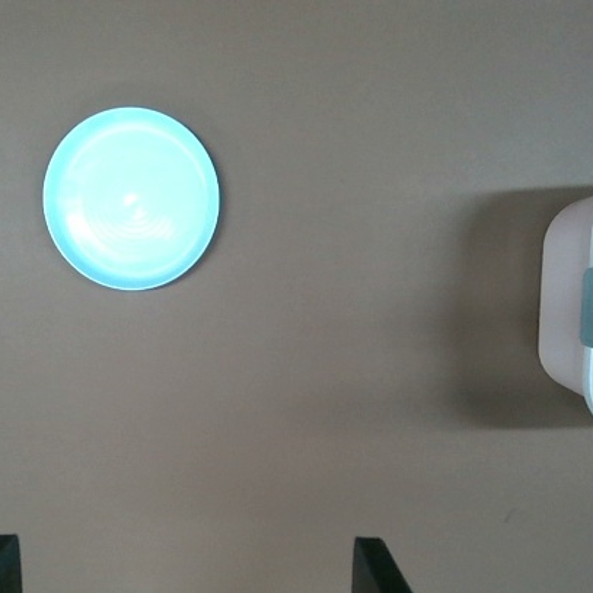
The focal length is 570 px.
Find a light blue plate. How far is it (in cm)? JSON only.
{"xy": [131, 193], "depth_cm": 59.5}
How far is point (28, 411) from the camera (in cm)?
64.8
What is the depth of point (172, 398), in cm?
63.7
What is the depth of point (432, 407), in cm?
62.5
